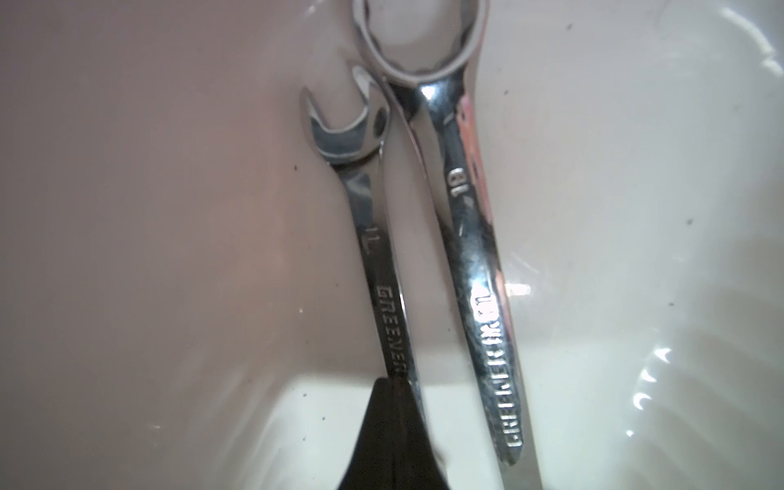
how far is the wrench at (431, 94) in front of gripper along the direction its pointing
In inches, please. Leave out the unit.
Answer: 0.3
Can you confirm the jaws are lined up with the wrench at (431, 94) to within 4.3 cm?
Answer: no
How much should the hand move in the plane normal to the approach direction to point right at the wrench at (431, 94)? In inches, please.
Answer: right: 0.3 / up: 3.5
